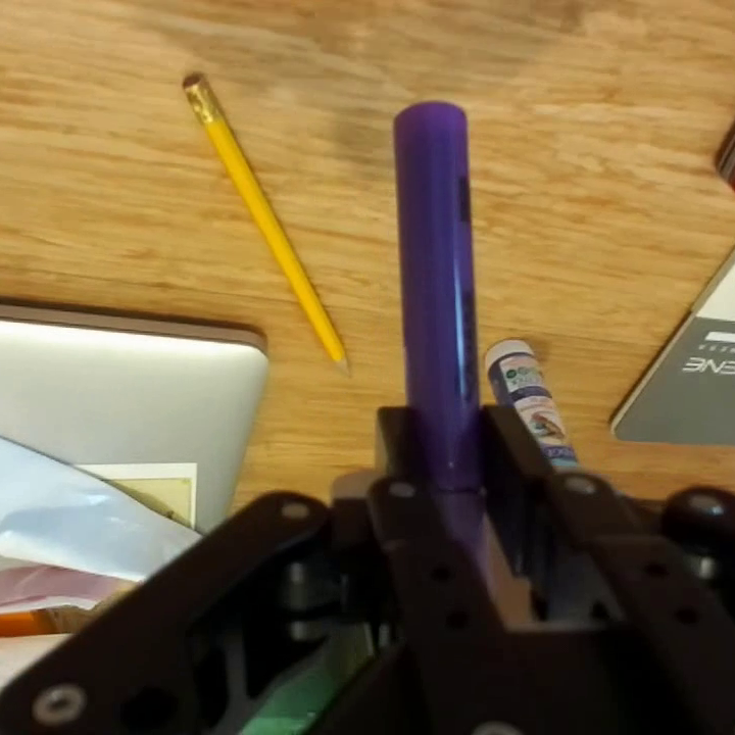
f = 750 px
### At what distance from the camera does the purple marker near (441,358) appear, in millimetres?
Its depth is about 167 millimetres.

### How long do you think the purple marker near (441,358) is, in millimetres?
Probably 88 millimetres.

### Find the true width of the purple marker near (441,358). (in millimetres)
Best guess: 16 millimetres.

